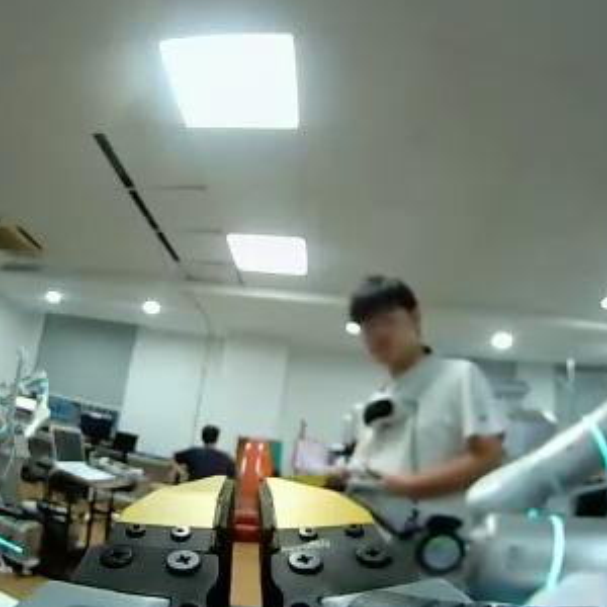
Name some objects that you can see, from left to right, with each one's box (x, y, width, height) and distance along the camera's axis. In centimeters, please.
black monitor: [53, 427, 32, 34]; 242.3 cm
black monitor: [79, 413, 34, 28]; 494.4 cm

